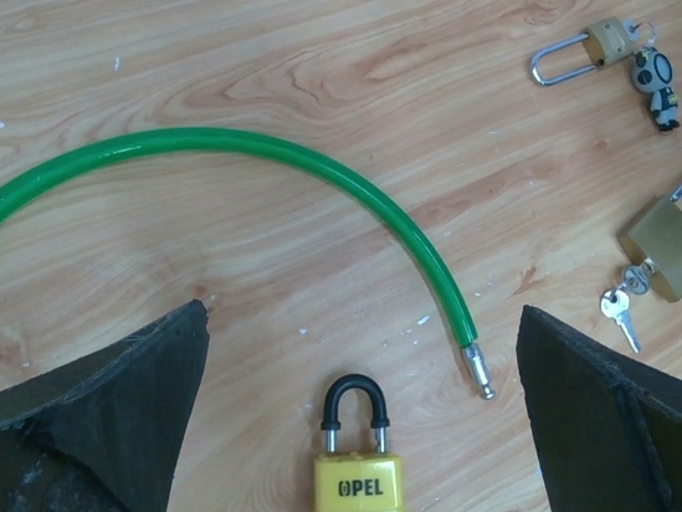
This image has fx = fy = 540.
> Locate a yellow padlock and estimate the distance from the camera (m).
x=358, y=492, 0.262 m
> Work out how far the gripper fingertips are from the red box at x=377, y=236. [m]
Red box not visible.
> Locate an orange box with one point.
Orange box not found.
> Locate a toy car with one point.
Not in view.
